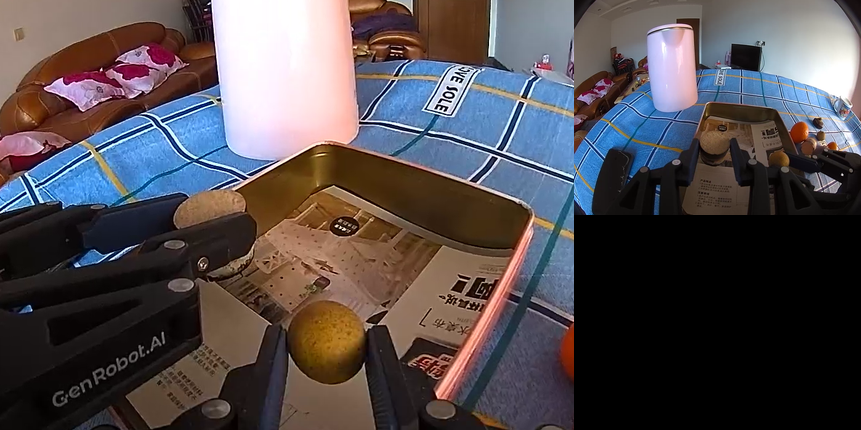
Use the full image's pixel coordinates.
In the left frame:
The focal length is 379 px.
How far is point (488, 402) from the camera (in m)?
0.145
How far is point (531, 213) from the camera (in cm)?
17.2
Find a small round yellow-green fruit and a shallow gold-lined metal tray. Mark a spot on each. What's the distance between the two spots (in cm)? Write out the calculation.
Small round yellow-green fruit: pixel (327, 347), depth: about 10.7 cm
Shallow gold-lined metal tray: pixel (519, 209), depth: about 18.1 cm
Gap in the image plane: about 11.3 cm
Depth gap = 18.1 - 10.7 = 7.4 cm
Total distance = sqrt(gap in the image plane^2 + depth gap^2) = sqrt(11.3^2 + 7.4^2) = 13.5 cm
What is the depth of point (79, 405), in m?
0.059
